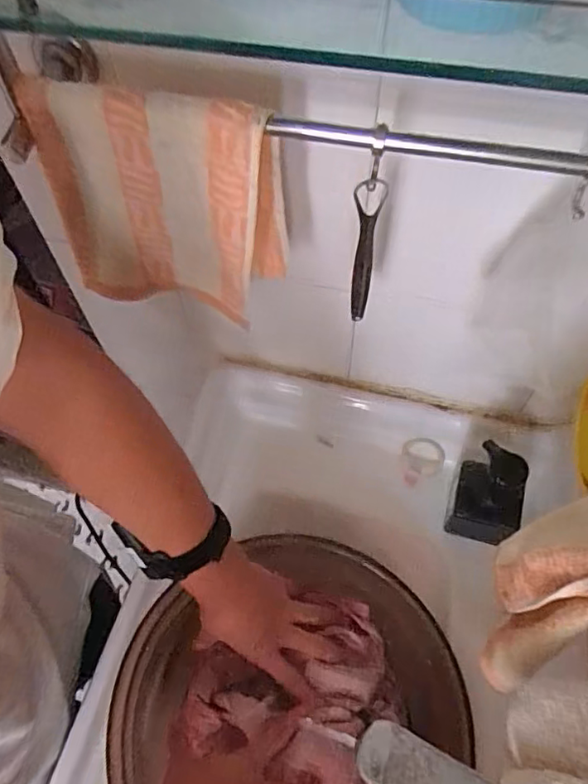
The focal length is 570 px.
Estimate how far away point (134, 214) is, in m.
0.426
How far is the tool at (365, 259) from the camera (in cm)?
43.5
